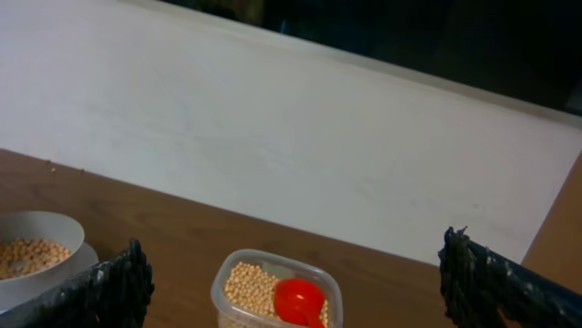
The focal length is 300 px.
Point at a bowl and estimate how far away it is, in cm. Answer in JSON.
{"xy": [37, 224], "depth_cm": 35.8}
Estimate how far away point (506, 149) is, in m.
0.596
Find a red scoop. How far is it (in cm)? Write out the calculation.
Position in the image: (300, 299)
Edge pixels: (274, 301), (323, 303)
Span in pixels = √((323 − 274)² + (303 − 301)²) = 49 px
Real span ≈ 6.3 cm
Depth = focal length × real span / span in pixels = 300 × 6.3 / 49 = 38.6 cm
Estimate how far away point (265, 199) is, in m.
0.640
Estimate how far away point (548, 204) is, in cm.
62.5
